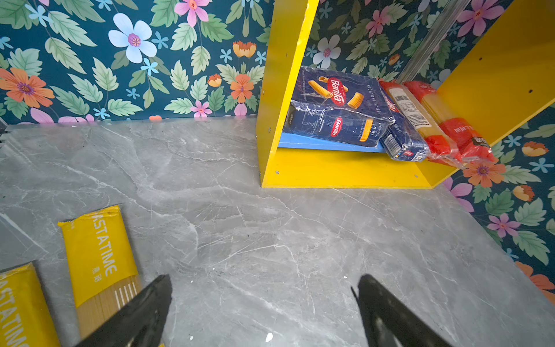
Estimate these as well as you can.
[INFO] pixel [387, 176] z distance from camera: 0.552m.
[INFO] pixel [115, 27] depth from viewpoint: 0.405m.
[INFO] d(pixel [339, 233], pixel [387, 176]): 0.247m.
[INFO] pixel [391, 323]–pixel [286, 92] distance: 0.274m.
